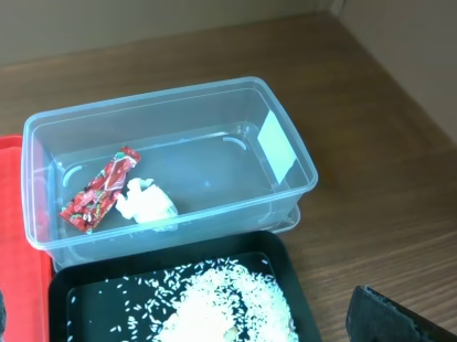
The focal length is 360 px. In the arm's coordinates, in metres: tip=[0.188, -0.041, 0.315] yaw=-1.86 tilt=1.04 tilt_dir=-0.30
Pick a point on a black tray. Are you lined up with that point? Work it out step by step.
Black tray: pixel (84, 319)
Going straight down, the gripper lands: below the picture
Offset right in the picture: about -0.097 m
Offset up in the picture: about 0.066 m
Picture right, in the arm's axes = (cos(yaw), sin(yaw)) = (cos(-1.86), sin(-1.86)) = (-0.285, -0.958)
Picture up, in the arm's axes = (-sin(yaw), cos(yaw)) = (0.958, -0.285)
Move = offset right * picture right + offset up * picture up = -0.097 * (-0.285, -0.958) + 0.066 * (0.958, -0.285) = (0.091, 0.074) m
New position = tip + move = (0.188, -0.041) + (0.091, 0.074) = (0.279, 0.033) m
Distance to move = sqrt(0.091^2 + 0.074^2) = 0.117 m
Lined up (within 0.02 m)? 0.117 >= 0.02, so no
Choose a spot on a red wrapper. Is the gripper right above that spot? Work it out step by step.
Red wrapper: pixel (84, 212)
Going straight down, the gripper lands: below the picture
Offset right in the picture: about -0.112 m
Offset up in the picture: about 0.192 m
Picture right, in the arm's axes = (cos(yaw), sin(yaw)) = (cos(-1.86), sin(-1.86)) = (-0.285, -0.958)
Picture up, in the arm's axes = (-sin(yaw), cos(yaw)) = (0.958, -0.285)
Move = offset right * picture right + offset up * picture up = -0.112 * (-0.285, -0.958) + 0.192 * (0.958, -0.285) = (0.216, 0.053) m
New position = tip + move = (0.188, -0.041) + (0.216, 0.053) = (0.404, 0.012) m
Distance to move = sqrt(0.216^2 + 0.053^2) = 0.222 m
Lined up (within 0.02 m)? 0.222 >= 0.02, so no
